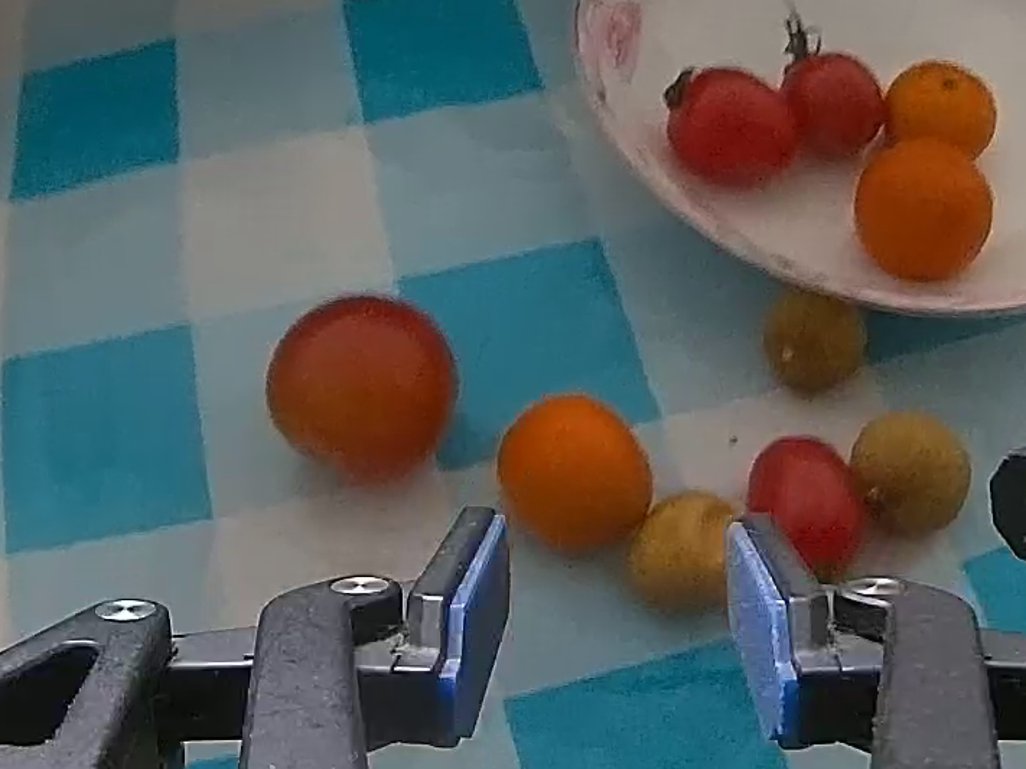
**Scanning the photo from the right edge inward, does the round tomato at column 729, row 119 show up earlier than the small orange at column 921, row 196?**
No.

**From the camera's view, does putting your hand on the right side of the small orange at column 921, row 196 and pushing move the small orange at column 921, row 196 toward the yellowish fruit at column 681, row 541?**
Yes.

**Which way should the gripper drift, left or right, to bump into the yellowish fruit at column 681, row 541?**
Right.

